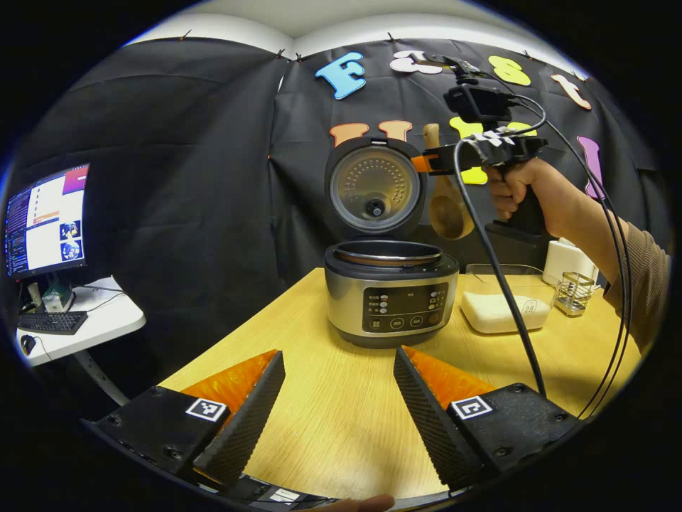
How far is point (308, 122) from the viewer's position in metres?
0.73

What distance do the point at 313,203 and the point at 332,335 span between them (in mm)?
550

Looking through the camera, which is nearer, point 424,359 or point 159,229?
point 424,359

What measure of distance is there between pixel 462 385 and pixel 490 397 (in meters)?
0.02

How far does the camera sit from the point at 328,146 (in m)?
0.72

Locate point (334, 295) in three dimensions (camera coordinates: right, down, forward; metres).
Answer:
(-0.008, 0.060, 0.297)

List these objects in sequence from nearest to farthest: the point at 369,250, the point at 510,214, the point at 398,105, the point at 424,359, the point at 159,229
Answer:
the point at 424,359, the point at 510,214, the point at 369,250, the point at 159,229, the point at 398,105

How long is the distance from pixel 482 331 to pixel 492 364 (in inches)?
3.51

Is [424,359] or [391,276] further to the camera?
[391,276]

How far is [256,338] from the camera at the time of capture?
0.33 metres

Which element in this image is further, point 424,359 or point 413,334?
point 413,334

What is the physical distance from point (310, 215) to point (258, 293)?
388 mm

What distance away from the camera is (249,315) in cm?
79.3

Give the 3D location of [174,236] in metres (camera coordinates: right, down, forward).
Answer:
(-0.539, -0.074, 0.579)

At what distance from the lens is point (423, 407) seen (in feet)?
0.25

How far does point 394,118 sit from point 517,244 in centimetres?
62.5

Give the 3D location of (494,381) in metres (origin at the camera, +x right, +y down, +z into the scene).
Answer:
(0.193, 0.180, 0.191)

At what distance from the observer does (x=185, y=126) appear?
0.51 metres

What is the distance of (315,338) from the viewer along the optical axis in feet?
1.11

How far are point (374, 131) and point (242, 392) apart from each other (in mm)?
816

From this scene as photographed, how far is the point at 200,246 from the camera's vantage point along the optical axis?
2.133 ft

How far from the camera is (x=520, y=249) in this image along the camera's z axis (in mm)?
554

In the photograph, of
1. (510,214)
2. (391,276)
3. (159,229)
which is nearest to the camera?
(510,214)
